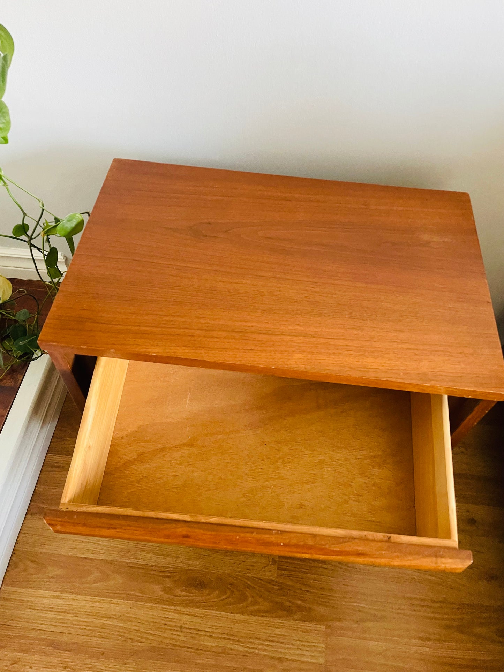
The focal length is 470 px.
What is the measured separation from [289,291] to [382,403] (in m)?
0.33

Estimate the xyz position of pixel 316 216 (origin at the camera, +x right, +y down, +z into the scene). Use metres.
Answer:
(0.11, -0.19, 0.76)

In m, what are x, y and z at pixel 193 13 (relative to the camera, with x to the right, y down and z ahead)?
(-0.08, -0.46, 0.67)

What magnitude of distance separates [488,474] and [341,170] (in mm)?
755

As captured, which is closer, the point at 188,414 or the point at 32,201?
the point at 188,414

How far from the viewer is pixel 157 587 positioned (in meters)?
0.95

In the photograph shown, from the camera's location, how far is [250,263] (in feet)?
2.31

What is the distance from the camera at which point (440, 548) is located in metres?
0.57

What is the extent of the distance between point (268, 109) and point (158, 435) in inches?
23.2

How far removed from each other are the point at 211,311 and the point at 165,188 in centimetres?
27

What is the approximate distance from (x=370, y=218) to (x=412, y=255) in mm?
96

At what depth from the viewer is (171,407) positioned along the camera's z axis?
2.80 feet

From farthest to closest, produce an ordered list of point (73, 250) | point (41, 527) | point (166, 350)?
point (41, 527) > point (73, 250) > point (166, 350)

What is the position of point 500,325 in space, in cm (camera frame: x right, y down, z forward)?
(60, -3, 114)

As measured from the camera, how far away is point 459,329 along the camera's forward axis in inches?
25.5

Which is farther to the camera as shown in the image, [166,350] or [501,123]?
[501,123]

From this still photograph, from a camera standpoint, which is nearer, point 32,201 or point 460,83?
point 460,83

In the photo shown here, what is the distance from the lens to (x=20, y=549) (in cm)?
98

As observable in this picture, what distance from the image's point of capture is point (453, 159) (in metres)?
0.83

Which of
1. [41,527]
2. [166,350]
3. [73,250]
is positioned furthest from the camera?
[41,527]

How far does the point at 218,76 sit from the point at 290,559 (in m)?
0.93

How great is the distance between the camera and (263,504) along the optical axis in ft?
2.55

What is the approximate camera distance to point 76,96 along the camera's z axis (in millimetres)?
787
